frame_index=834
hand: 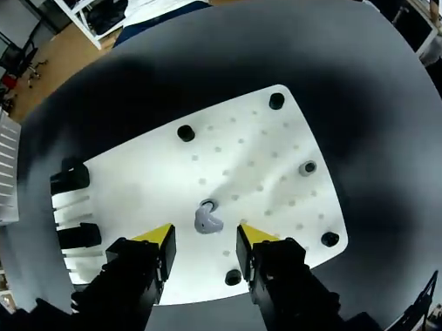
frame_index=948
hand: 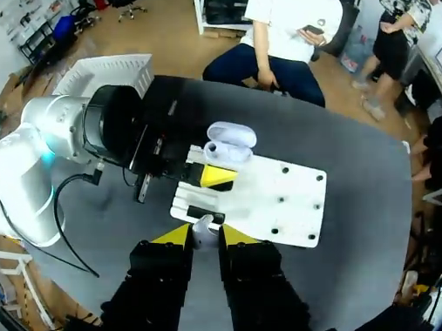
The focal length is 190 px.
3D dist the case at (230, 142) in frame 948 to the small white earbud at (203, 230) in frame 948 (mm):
109
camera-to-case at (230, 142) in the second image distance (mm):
189
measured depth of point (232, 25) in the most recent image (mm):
1462
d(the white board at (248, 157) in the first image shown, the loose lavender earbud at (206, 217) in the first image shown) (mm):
58
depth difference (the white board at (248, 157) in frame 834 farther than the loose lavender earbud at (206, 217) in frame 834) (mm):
31
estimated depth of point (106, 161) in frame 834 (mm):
159
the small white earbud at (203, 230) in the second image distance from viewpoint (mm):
100
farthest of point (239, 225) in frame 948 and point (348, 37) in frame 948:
point (348, 37) in frame 948
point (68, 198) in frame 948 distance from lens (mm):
349
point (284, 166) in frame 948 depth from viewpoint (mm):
362
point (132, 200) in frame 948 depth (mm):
353
